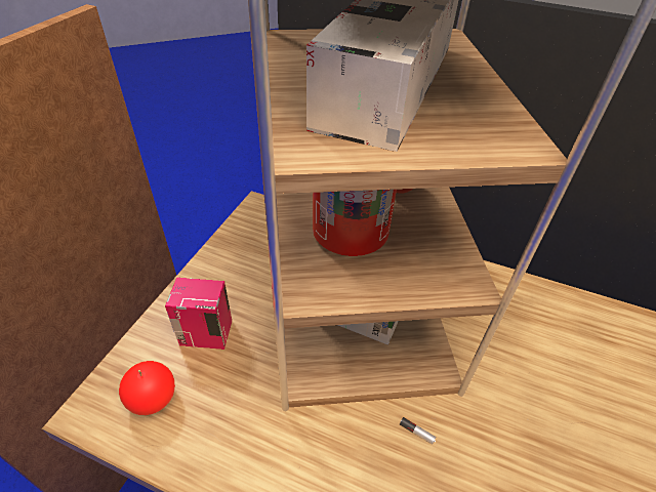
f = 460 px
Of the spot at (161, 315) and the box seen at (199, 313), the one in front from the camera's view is the box seen at (199, 313).
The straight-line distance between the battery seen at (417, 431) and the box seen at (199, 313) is 12 inches.
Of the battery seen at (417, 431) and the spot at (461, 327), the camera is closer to the battery seen at (417, 431).
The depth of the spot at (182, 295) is 23 inches.
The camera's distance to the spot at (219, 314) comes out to 23 inches.
